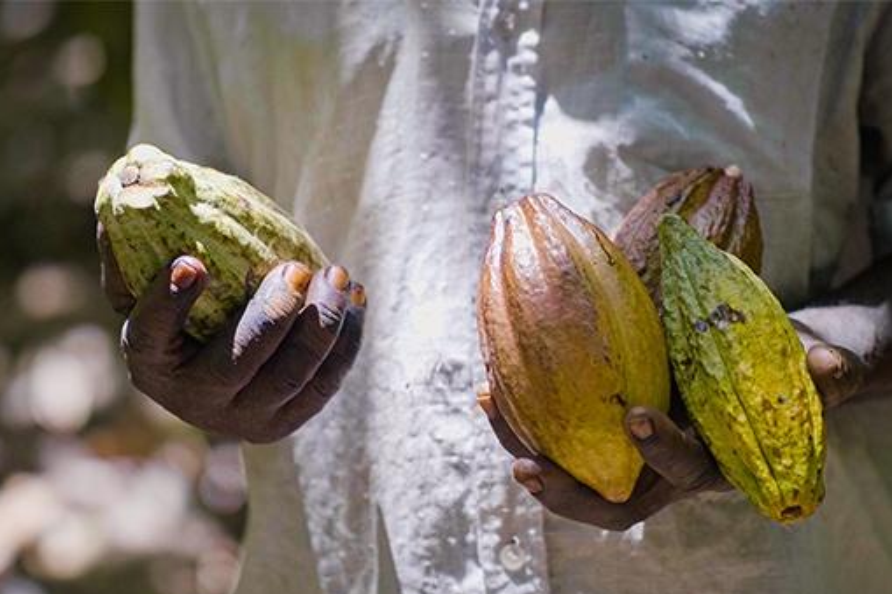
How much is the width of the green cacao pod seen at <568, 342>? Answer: ~0.09m
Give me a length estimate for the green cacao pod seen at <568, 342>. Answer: ~0.16m
